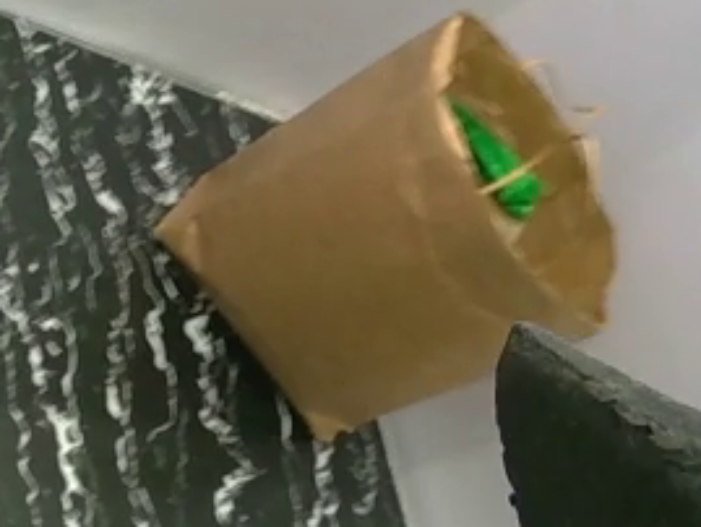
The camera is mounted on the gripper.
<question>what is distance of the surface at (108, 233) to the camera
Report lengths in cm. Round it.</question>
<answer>~85 centimetres</answer>
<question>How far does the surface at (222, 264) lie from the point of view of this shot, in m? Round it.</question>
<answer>~0.87 metres</answer>
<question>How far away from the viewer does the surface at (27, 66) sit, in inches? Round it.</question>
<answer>~34 inches</answer>
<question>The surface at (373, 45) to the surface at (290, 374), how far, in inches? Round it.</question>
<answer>~16 inches</answer>
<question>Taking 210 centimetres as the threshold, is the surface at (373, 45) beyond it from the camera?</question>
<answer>No</answer>
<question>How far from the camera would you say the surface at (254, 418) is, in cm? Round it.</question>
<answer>~90 centimetres</answer>
